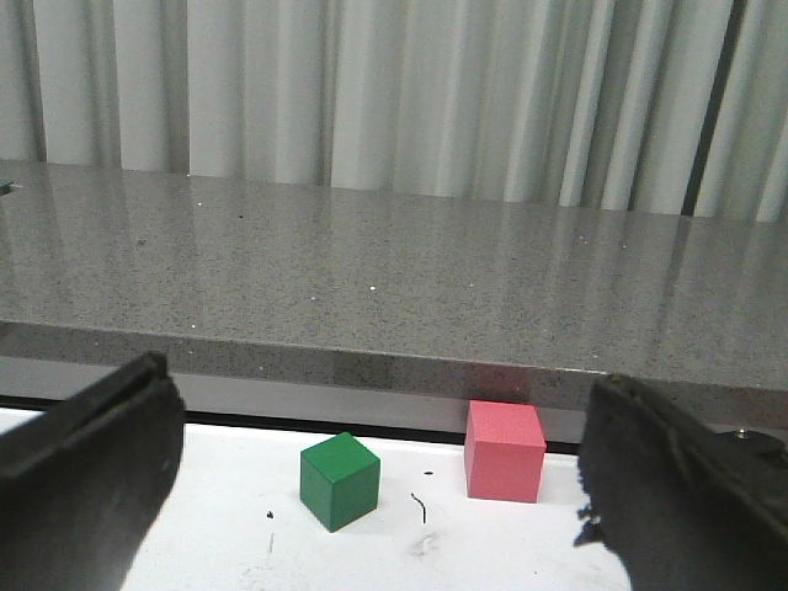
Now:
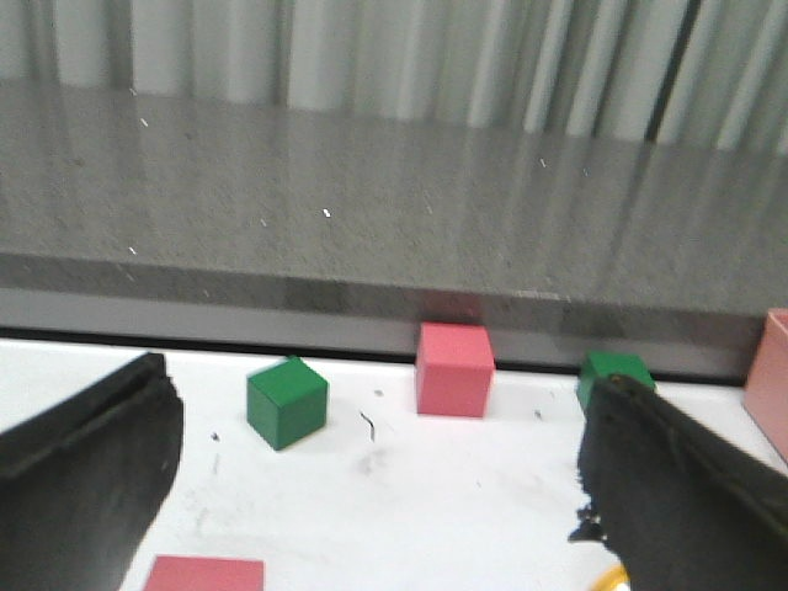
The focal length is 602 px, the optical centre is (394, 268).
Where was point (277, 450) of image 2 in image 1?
[330, 529]
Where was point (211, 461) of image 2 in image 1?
[267, 540]
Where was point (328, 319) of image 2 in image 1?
[376, 395]
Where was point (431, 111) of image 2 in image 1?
[468, 187]
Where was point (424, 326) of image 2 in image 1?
[472, 403]
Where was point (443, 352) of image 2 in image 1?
[493, 430]
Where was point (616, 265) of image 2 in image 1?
[663, 341]
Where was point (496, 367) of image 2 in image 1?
[547, 447]
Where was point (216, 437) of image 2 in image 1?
[271, 516]
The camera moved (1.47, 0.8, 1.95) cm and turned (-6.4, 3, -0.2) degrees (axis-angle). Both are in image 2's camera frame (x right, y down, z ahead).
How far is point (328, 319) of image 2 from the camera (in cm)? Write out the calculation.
Match in image 1: (376, 395)
Lens distortion: small
Without the rotation = (376, 395) rotated by (6.4, -3, 0.2) degrees = (345, 326)
Disparity in x = 345 − 328 = 17 px
Pixels from centre = 345 − 394 = -49 px
Depth = (focal length × move right − pixels from centre × move ahead) ÷ disparity = (602 × 1.47 − (-49) × 1.95) ÷ 17 = (884.94 − (-95.55)) ÷ 17 = 980.49 ÷ 17 = 57.7 cm
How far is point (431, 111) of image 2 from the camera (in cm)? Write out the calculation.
Match in image 1: (468, 187)
Lens distortion: small
Without the rotation = (468, 187) rotated by (6.4, -3, 0.2) degrees = (438, 118)
Disparity in x = 438 − 431 = 7 px, too small to triangulate
Depth by eye ≈ 116.8 cm
